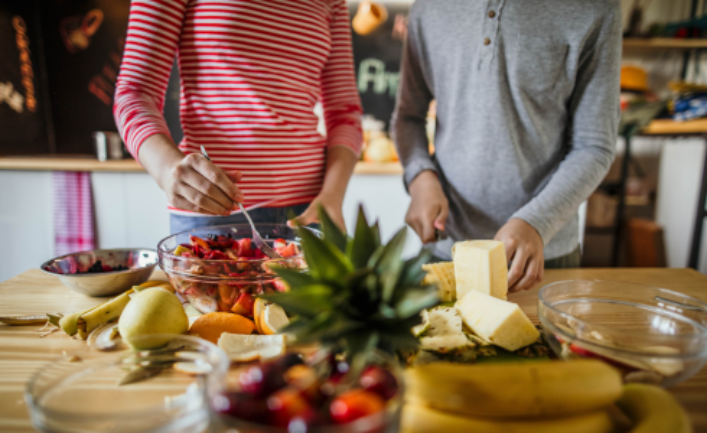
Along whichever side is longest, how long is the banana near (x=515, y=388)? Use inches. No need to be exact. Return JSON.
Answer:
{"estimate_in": 7}
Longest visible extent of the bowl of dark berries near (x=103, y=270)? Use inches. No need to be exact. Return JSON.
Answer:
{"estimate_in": 8}
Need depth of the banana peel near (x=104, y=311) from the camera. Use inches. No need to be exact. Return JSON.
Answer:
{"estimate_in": 26}
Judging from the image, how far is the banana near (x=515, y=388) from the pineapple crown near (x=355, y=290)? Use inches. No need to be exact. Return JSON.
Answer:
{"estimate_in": 6}
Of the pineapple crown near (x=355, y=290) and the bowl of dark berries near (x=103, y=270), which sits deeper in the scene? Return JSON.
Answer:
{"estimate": "bowl of dark berries"}
